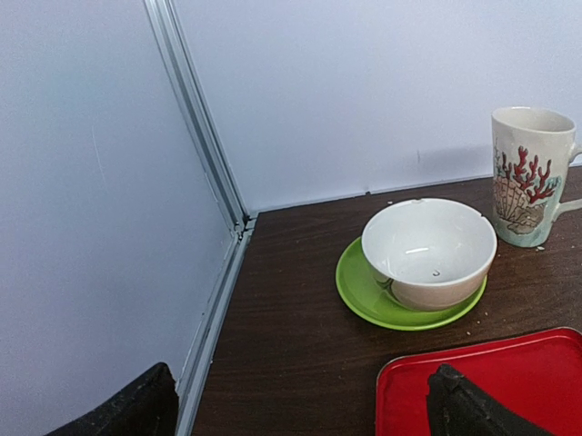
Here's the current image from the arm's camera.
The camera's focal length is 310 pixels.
(1) Which side should I shove the shell-print mug from, left or right, so it slides out of the frame across the more distant side edge?
Solution: right
(2) If someone wants to set a spoon beside the shell-print mug on the side opposite the gripper, which side, right or left, in the camera's view should they use?
Solution: right
